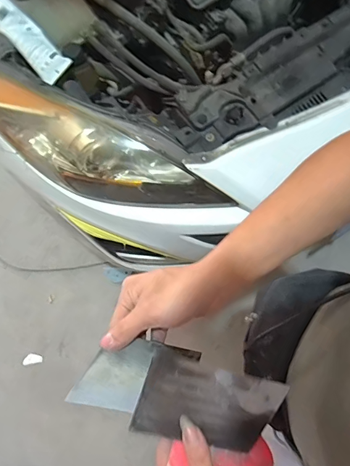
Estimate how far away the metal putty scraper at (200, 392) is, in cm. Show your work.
Opposite edges: (143, 382), (270, 422)
Actual span ≈ 12.8 cm
Apparent span = √((270 - 143)² + (422 - 382)²) = 133 px
Focal length ≈ 370 px
Depth = focal length × actual span / apparent span = 370 × 12.8 / 133 = 35.6 cm
